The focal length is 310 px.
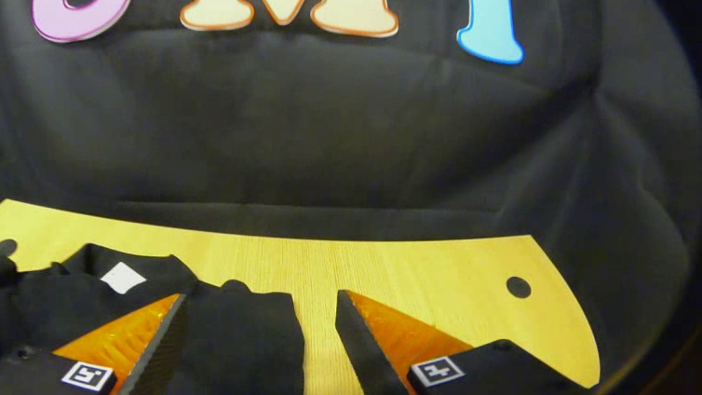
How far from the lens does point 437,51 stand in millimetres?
497

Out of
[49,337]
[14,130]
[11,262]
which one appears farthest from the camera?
[14,130]

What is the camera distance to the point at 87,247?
0.287 m

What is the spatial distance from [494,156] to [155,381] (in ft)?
2.364

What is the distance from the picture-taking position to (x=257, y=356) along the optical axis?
0.249 m

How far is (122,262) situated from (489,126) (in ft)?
2.338

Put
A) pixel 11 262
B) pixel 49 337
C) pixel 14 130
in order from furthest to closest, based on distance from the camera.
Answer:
pixel 14 130 → pixel 11 262 → pixel 49 337

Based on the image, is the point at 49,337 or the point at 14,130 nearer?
the point at 49,337

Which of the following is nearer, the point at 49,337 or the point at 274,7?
the point at 49,337

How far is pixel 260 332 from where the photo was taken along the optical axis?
275 millimetres

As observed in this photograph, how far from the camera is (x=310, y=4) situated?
0.407 meters

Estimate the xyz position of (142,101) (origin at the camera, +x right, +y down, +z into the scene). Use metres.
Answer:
(-0.342, -0.195, 0.412)

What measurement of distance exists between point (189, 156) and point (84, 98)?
0.830 ft

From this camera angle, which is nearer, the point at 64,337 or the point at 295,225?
the point at 64,337

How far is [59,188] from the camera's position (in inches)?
17.27

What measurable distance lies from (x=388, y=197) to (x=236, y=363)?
46.6 centimetres

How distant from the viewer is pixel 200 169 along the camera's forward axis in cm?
50.1

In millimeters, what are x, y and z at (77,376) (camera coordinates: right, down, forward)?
(-69, 60, 44)

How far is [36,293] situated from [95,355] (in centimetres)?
32.2

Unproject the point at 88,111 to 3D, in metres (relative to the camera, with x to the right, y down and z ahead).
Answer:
(-0.463, -0.190, 0.388)

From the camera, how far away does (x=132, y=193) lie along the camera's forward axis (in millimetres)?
488

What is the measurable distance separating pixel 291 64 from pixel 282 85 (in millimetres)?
43

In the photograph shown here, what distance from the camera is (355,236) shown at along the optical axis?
65.1cm
